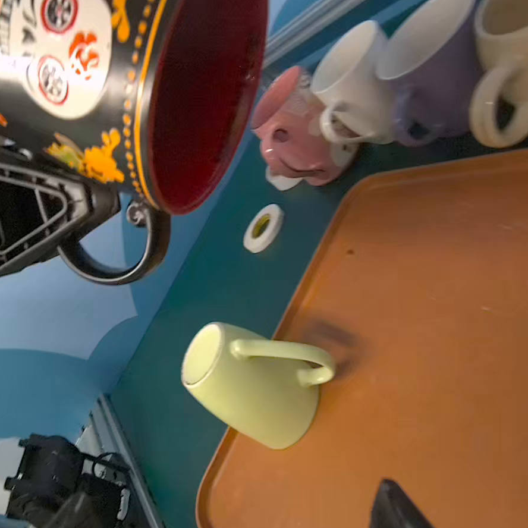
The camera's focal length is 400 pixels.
### Jaw opening for the pale yellow mug at (254, 383)?
About 0.080 meters

### The pale yellow mug at (254, 383): how long?
About 0.122 meters

### In this picture, how far from the camera is the pale yellow mug at (254, 383)?
About 0.328 meters

